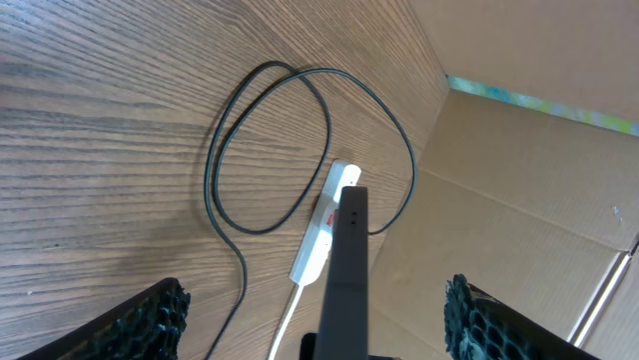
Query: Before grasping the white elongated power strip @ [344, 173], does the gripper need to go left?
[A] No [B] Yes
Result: [A] No
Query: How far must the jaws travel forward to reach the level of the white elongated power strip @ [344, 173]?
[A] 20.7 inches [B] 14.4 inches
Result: [B] 14.4 inches
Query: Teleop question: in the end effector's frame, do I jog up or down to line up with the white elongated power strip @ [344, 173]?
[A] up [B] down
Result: [B] down
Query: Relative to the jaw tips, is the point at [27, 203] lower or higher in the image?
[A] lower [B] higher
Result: [B] higher
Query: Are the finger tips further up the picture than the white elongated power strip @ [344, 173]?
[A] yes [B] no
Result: [B] no
